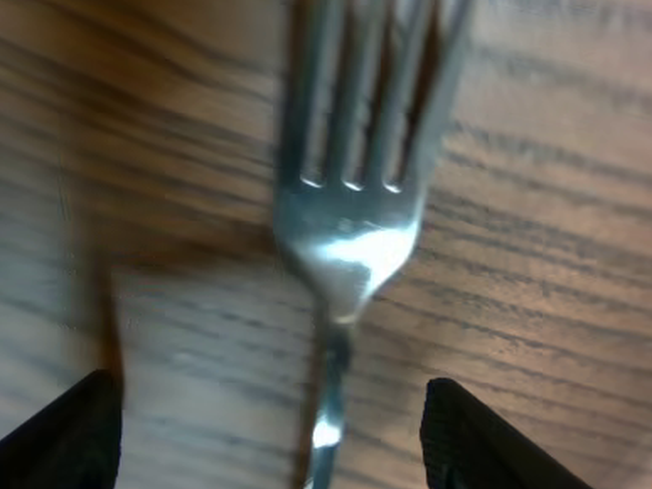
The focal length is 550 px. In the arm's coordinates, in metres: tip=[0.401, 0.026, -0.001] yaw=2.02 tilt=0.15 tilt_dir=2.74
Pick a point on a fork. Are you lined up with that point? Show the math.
Fork: at (346, 223)
Going straight down, the gripper lands at: (267, 378)
Gap right in the image ≈ 0.013 m
Gap up in the image ≈ 0.031 m
Image right, in the arm's axes = (cos(yaw), sin(yaw)) = (cos(2.02), sin(2.02)) = (-0.434, 0.901)
Image up, in the arm's axes = (-sin(yaw), cos(yaw)) = (-0.901, -0.434)
Move = gap right * image right + gap up * image up = 0.013 * (-0.434, 0.901) + 0.031 * (-0.901, -0.434) = (-0.034, -0.002) m
New position = tip + move = (0.401, 0.026) + (-0.034, -0.002) = (0.367, 0.024) m
Distance to move = sqrt((-0.034)^2 + (-0.002)^2) = 0.034 m
Lined up (within 0.02 m)? 0.034 >= 0.02, so no
